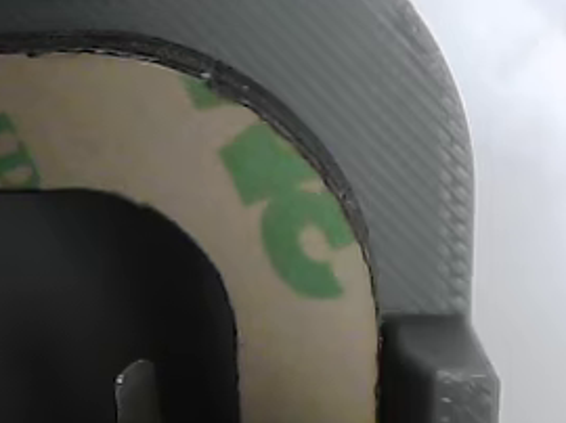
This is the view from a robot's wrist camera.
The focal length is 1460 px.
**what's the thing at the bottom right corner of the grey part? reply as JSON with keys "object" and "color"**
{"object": "raised plastic block", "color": "dark grey"}

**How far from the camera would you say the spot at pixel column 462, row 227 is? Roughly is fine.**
0.15 metres

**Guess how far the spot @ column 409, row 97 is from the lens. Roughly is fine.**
0.15 metres

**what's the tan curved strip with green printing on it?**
It looks like adhesive tape with its printed backing paper still on.

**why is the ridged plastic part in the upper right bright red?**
It isn't red, the ridged plastic part there is grey.

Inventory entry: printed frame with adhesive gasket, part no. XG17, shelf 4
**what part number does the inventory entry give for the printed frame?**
Part no. XG17

